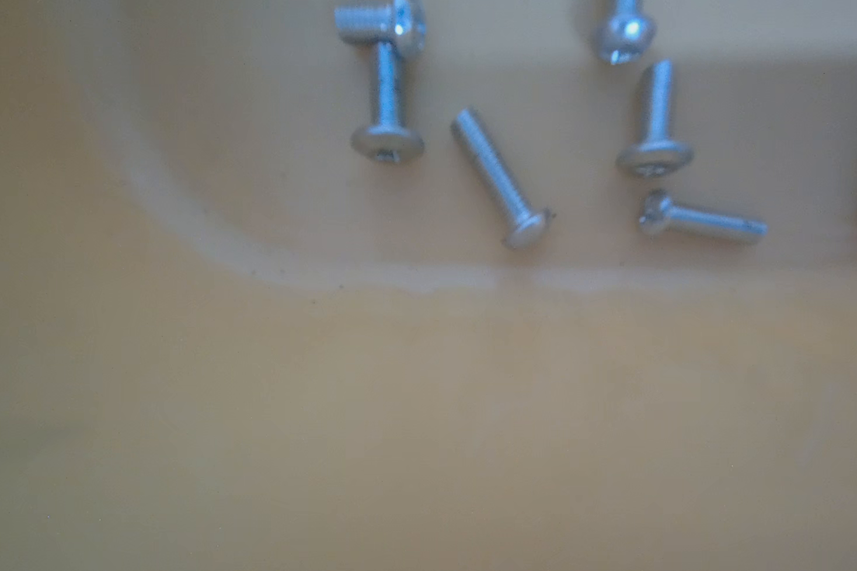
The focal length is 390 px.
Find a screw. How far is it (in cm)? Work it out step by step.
Location: (528, 222)
Endpoints: (451, 126), (536, 240)
Apparent size = √((536 - 451)² + (240 - 126)²) = 142 px
Physical size ≈ 2.4 cm
Distance from the camera = focal length · physical size / apparent size = 390 · 2.4 / 142 = 6.6 cm
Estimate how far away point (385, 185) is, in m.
0.07
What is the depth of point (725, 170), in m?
0.07
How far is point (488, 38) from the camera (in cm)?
6.6
